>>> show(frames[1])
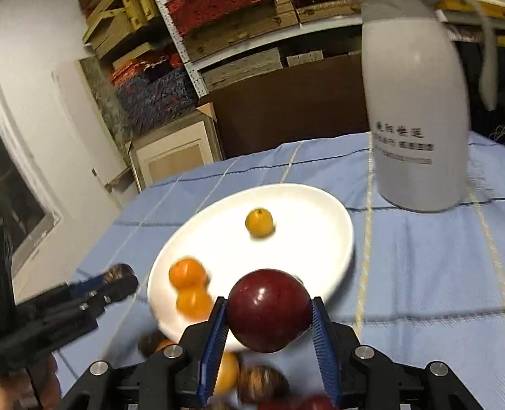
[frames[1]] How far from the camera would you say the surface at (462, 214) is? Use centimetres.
Measured from the camera, the surface at (462, 214) is 24.1cm away.
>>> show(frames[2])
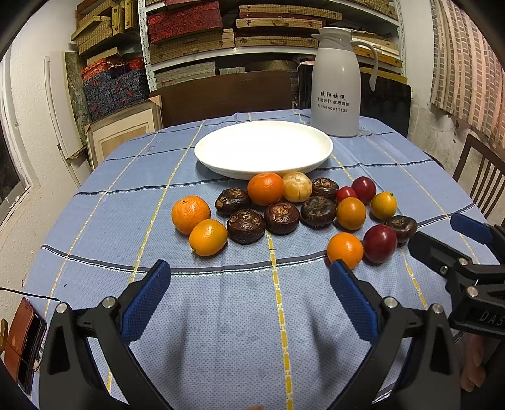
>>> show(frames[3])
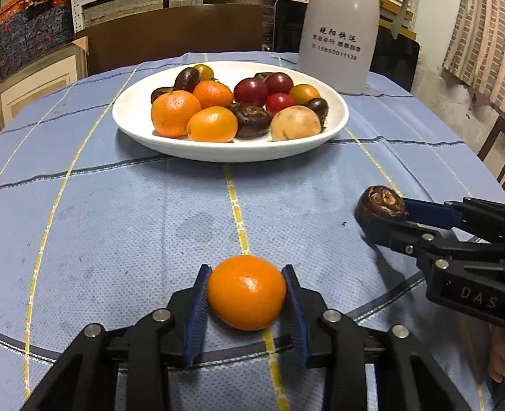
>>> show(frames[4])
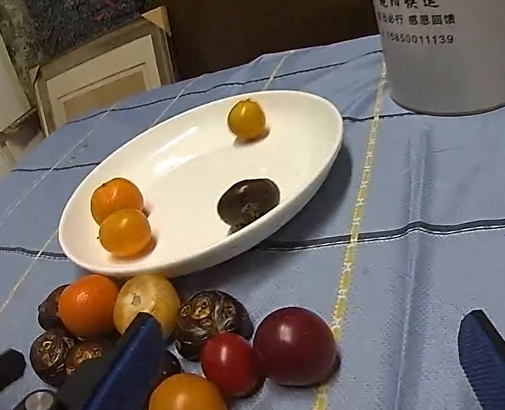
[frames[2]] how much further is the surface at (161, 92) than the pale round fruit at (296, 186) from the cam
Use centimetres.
The additional distance from the camera to the surface at (161, 92), beyond the pale round fruit at (296, 186), is 73.8cm.
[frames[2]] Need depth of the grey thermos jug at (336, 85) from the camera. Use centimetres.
The scene depth at the grey thermos jug at (336, 85) is 36.0cm.
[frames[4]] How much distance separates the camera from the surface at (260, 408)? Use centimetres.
The surface at (260, 408) appears at a camera distance of 18.7cm.
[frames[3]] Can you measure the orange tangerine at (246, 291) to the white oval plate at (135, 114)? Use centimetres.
The segment joining the orange tangerine at (246, 291) and the white oval plate at (135, 114) has a length of 22.7cm.
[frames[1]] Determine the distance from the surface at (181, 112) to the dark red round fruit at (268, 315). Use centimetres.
The straight-line distance between the surface at (181, 112) and the dark red round fruit at (268, 315) is 143.1cm.
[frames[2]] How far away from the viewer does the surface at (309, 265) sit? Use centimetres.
The surface at (309, 265) is at a depth of 18.2cm.
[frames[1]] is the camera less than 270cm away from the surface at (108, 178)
yes
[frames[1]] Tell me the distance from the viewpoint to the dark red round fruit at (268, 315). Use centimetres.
The picture puts the dark red round fruit at (268, 315) at a depth of 9.8cm.
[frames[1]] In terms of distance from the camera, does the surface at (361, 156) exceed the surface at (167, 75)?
no
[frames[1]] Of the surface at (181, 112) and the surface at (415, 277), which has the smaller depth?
Between the surface at (181, 112) and the surface at (415, 277), the one that comes first in depth is the surface at (415, 277).
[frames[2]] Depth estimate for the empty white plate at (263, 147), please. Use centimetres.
The empty white plate at (263, 147) is at a depth of 38.6cm.
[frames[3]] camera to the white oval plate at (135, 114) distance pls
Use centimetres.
The distance from the camera to the white oval plate at (135, 114) is 22.1cm.
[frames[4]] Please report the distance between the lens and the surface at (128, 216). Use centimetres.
From where the picture was taken, the surface at (128, 216) is about 29.9cm away.
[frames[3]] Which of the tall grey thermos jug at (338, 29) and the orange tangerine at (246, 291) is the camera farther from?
Of the tall grey thermos jug at (338, 29) and the orange tangerine at (246, 291), the one sitting further away is the tall grey thermos jug.
